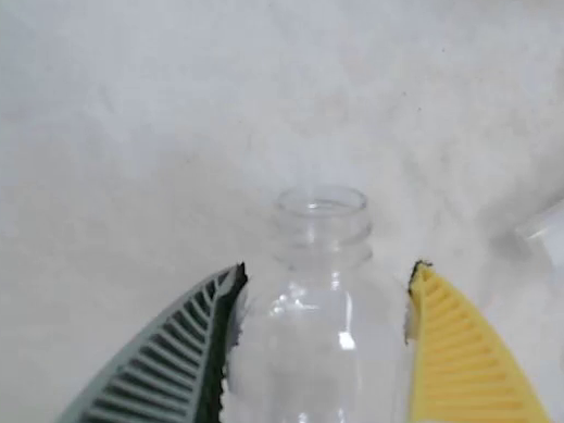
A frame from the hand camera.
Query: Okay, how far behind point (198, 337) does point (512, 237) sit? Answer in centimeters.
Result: Roughly 4 cm
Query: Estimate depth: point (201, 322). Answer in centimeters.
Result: Roughly 11 cm
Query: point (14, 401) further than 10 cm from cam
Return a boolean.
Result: True
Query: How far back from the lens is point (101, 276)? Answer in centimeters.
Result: Roughly 17 cm
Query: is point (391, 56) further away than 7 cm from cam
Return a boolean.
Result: True
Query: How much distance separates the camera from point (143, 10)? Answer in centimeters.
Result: Roughly 16 cm
